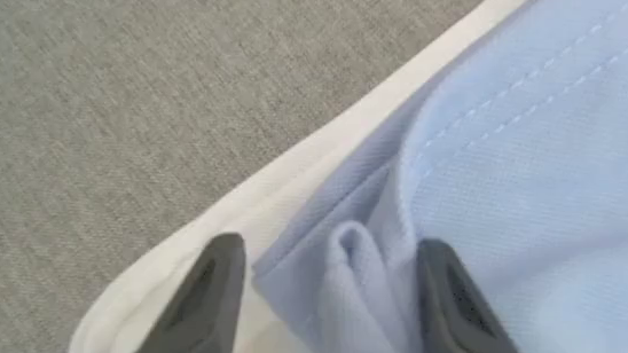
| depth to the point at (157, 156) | 15.2 cm |
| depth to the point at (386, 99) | 15.7 cm |
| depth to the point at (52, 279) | 14.4 cm |
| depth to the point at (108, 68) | 15.9 cm |
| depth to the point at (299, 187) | 14.9 cm |
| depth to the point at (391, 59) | 16.1 cm |
